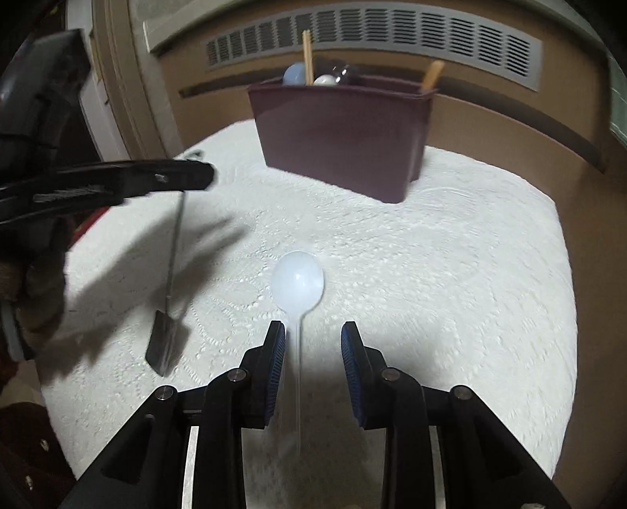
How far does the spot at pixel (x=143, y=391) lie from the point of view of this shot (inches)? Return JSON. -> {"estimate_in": 4.5}
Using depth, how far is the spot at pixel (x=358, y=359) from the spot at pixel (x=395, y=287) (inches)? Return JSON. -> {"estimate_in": 3.2}
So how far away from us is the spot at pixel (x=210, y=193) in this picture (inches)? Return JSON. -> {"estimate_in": 10.2}
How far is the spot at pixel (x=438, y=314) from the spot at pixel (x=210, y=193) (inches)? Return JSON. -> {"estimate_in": 10.1}
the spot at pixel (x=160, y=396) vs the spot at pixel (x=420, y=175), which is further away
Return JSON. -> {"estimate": "spot at pixel (x=420, y=175)"}
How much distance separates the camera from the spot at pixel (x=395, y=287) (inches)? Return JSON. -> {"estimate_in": 6.2}
